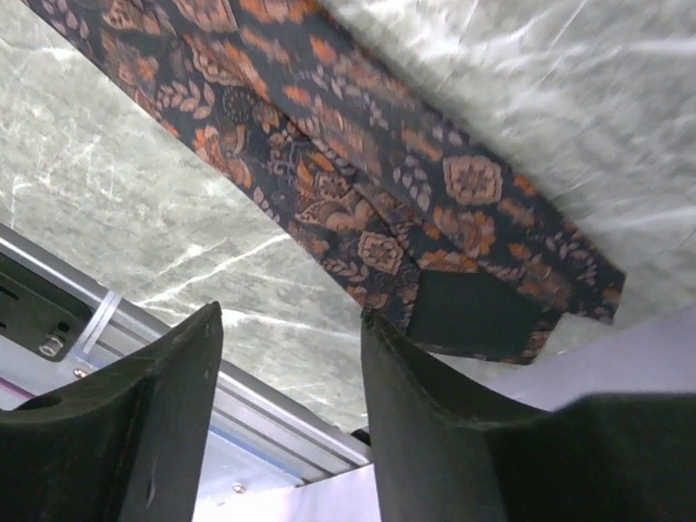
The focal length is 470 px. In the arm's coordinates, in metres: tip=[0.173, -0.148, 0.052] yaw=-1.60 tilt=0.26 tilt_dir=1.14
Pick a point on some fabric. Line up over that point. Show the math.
Fabric: pixel (401, 203)
Going straight down, the gripper lands at: (317, 236)
Error right in the picture ≈ 0.028 m
Error up in the picture ≈ 0.020 m
Picture right, in the arm's axes = (cos(yaw), sin(yaw)) = (cos(-1.60), sin(-1.60)) = (-0.029, -1.000)
Picture up, in the arm's axes = (-sin(yaw), cos(yaw)) = (1.000, -0.029)
Move = error right * picture right + error up * picture up = 0.028 * (-0.029, -1.000) + 0.020 * (1.000, -0.029) = (0.019, -0.029) m
Target = tip + move = (0.173, -0.148) + (0.019, -0.029) = (0.192, -0.177) m
Distance to move = sqrt(0.019^2 + (-0.029)^2) = 0.035 m
Lined up already (within 0.02 m)? 0.035 >= 0.02, so no
